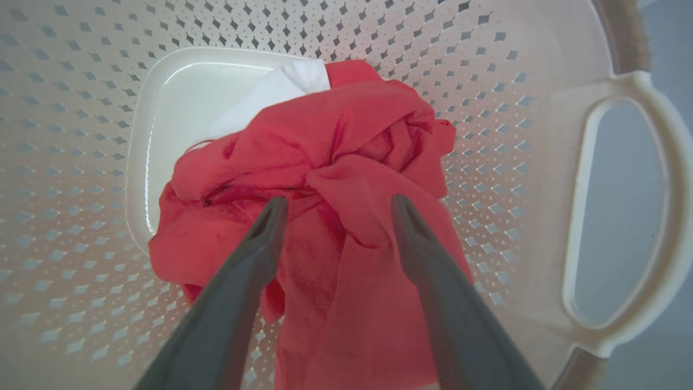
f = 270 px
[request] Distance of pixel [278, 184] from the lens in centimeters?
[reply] 14.9
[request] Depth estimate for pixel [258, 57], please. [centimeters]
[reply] 22.5
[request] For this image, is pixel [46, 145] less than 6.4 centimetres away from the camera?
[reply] no
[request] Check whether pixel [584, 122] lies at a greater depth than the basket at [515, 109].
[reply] no
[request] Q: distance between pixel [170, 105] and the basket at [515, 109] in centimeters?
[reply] 26.5
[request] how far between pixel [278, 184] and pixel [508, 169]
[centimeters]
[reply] 14.7
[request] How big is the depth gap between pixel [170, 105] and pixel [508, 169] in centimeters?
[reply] 5.4
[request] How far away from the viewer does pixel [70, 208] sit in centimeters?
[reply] 16.3
